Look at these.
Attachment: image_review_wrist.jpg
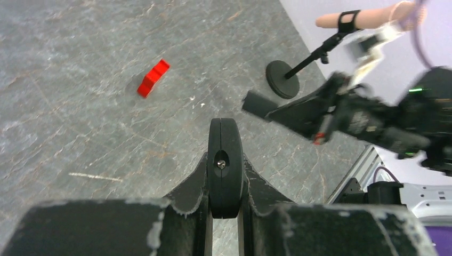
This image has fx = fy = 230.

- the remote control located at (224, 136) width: 0.014 m
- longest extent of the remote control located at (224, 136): 0.039 m
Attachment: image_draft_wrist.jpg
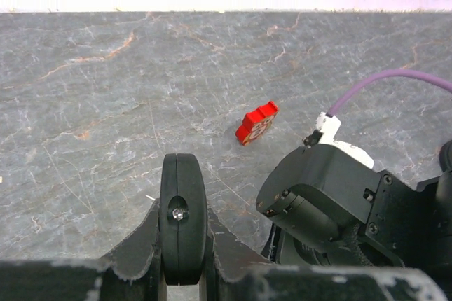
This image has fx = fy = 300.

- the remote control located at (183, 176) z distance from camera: 0.086 m
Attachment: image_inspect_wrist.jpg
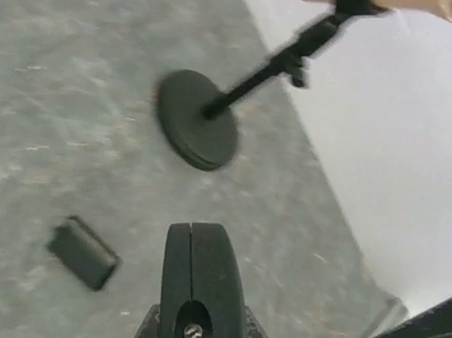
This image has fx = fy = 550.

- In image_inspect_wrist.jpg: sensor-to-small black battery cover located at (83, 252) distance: 0.448 m
